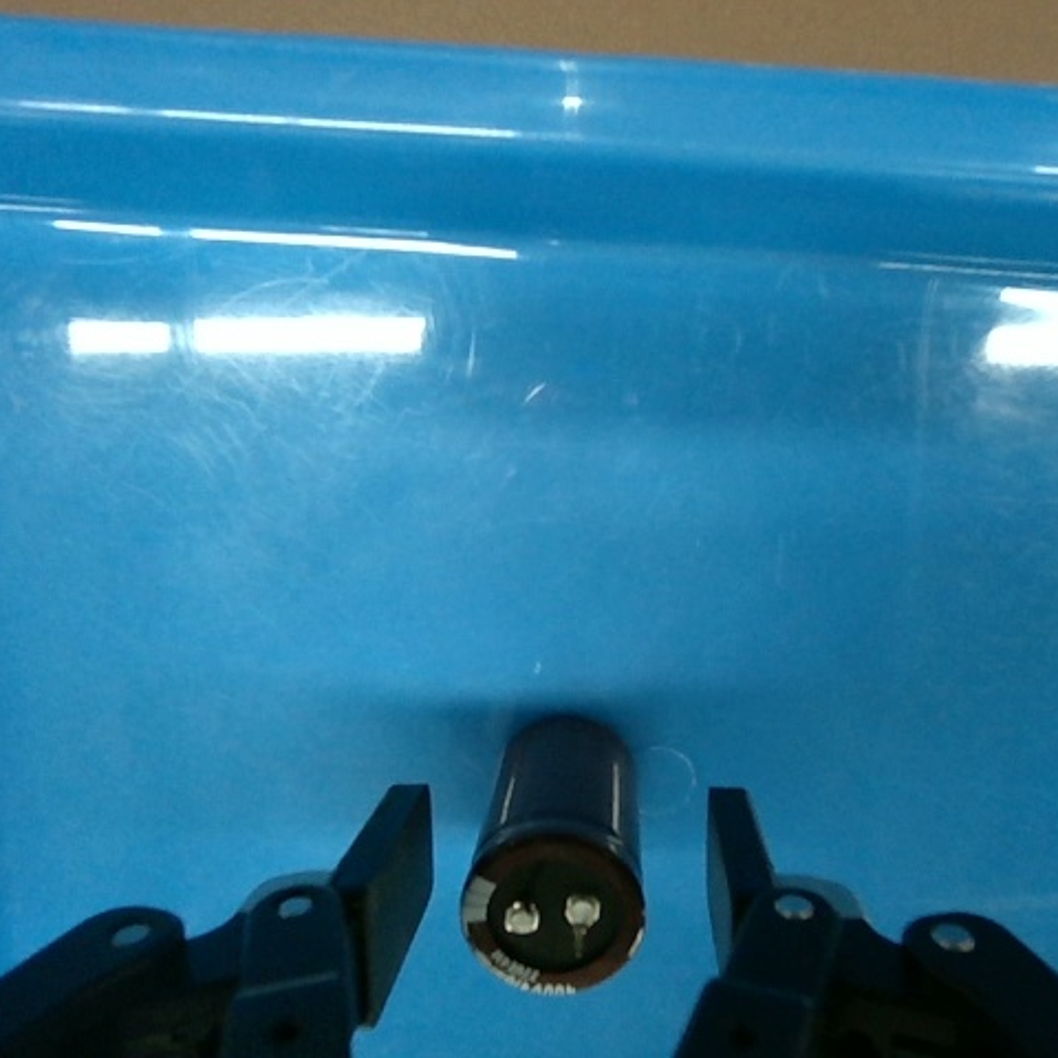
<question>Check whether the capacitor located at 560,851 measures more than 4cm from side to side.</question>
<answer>No</answer>
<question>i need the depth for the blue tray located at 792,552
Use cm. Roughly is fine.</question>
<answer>17cm</answer>
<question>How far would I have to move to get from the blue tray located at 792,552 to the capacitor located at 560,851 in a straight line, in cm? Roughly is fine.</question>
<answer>7cm</answer>
